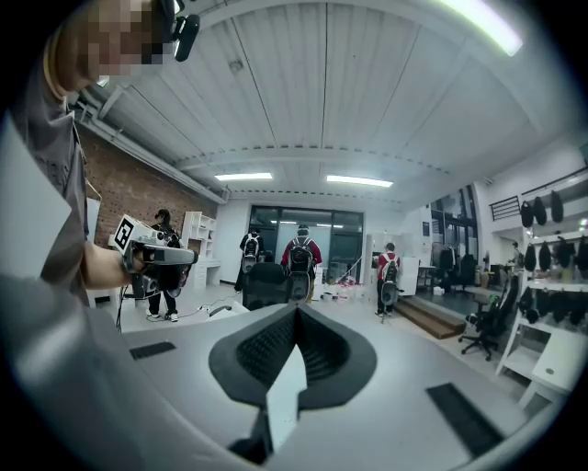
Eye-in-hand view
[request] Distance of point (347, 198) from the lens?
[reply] ~154.0 in
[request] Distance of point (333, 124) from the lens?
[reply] ~60.5 in
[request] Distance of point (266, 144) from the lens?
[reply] ~80.8 in
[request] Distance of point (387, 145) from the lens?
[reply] ~66.8 in
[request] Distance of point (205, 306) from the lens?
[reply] ~84.5 in
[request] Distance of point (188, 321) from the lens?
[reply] ~61.8 in
